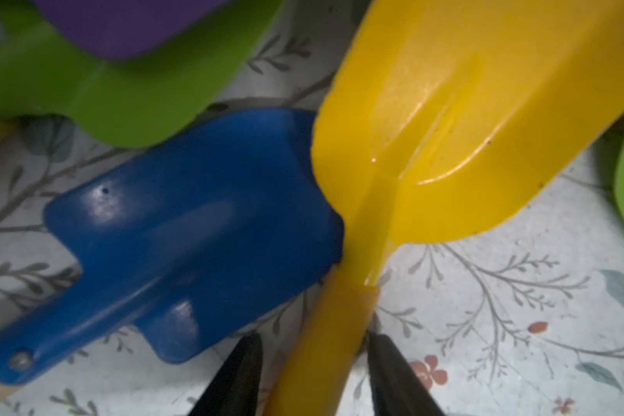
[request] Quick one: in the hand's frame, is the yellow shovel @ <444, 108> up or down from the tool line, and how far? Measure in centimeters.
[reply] up by 7.8 centimeters
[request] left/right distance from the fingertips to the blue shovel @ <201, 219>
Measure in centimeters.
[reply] left by 3.2 centimeters
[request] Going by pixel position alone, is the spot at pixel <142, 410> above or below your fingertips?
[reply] below
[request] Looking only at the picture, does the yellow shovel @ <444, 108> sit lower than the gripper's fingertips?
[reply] no
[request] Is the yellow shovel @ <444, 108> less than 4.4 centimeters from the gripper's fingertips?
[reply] no
